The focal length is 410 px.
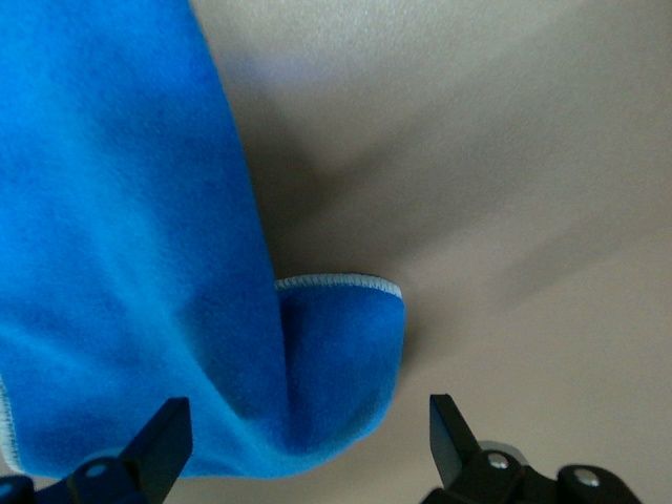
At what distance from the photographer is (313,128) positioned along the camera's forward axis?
5.93 inches

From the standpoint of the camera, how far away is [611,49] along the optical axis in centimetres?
14.5

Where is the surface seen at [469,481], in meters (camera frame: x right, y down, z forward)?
(0.031, 0.054, 0.096)

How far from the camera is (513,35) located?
0.141 metres

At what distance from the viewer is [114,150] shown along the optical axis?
0.133 meters

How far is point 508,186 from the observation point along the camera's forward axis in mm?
164

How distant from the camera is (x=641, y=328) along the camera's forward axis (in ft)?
0.649

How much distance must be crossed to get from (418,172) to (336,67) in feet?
0.163

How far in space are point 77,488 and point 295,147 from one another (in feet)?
0.397

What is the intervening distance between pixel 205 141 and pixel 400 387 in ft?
0.483

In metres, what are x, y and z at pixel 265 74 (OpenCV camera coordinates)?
(-0.026, -0.063, 0.142)

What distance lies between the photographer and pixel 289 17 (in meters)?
0.135

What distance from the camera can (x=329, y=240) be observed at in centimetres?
17.0

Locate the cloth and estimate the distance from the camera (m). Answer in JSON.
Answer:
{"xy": [127, 210], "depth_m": 0.138}

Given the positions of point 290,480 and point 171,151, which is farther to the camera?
point 290,480

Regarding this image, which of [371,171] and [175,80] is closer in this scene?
[175,80]

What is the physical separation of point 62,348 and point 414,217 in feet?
0.552

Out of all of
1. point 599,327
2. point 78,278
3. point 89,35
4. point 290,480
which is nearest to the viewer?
point 89,35
